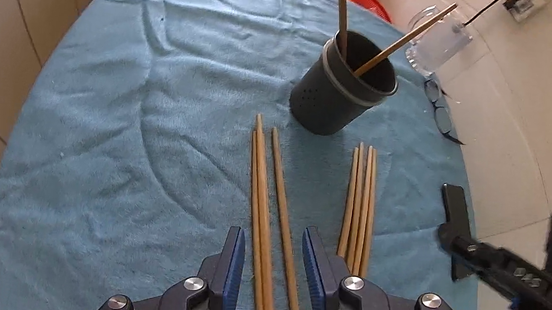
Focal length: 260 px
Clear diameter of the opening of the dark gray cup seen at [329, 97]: 7.2 centimetres
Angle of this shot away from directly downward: 33 deg
